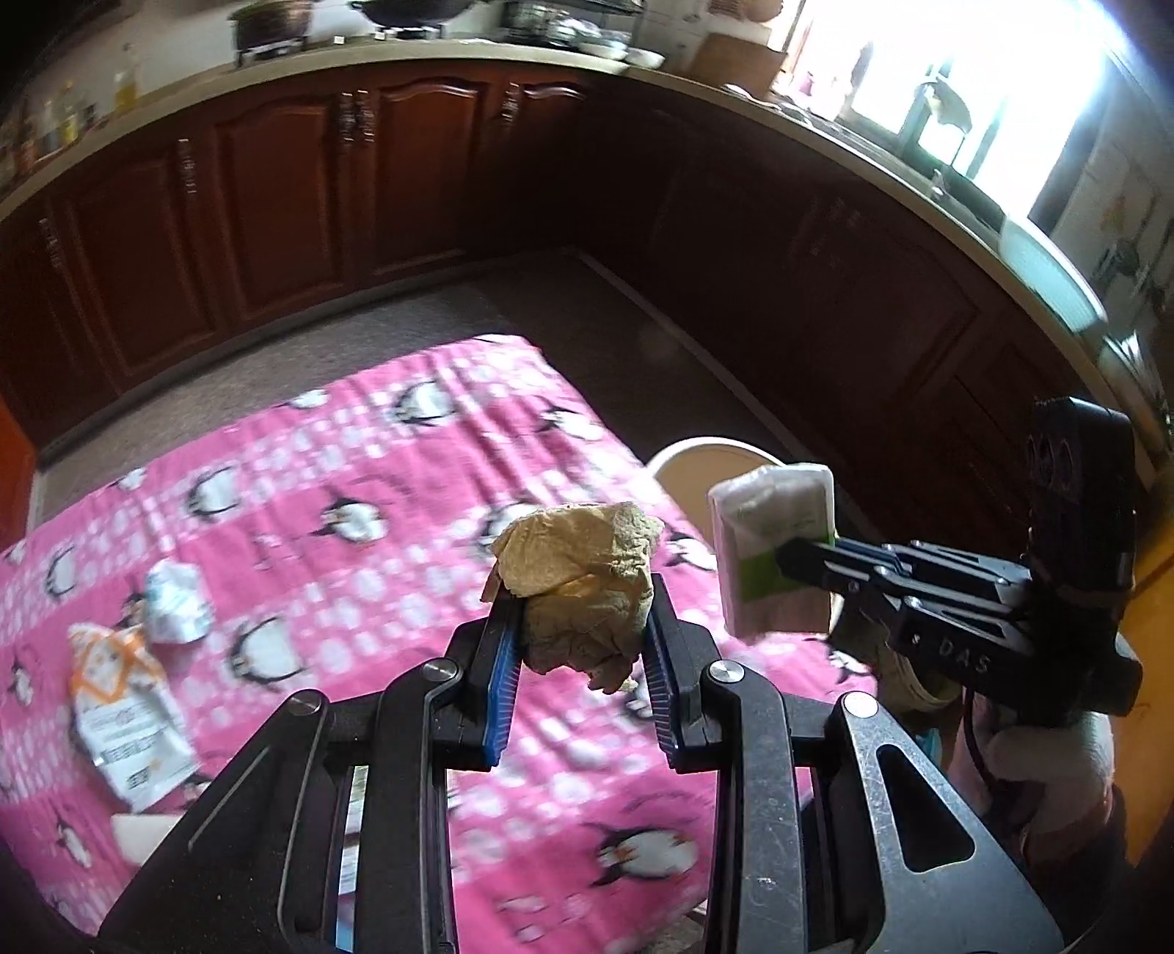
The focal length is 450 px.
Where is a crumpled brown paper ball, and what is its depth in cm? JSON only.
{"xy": [580, 580], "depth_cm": 10.3}
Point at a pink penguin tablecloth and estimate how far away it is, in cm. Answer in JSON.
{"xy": [353, 514], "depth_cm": 28.6}
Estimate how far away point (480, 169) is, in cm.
105.1
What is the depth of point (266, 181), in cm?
68.7
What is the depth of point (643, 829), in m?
0.181
